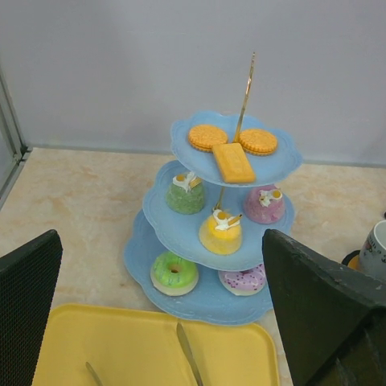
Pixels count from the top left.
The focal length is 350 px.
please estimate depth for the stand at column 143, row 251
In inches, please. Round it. Estimated at 21 inches.
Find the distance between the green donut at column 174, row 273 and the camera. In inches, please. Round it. Looks like 19 inches.
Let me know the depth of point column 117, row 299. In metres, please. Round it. I'd say 0.49 metres.
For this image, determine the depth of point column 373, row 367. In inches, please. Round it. The depth is 3 inches.
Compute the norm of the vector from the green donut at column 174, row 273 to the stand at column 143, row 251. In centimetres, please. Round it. Roughly 7 centimetres.
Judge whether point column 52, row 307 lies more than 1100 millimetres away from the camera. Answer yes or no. No.
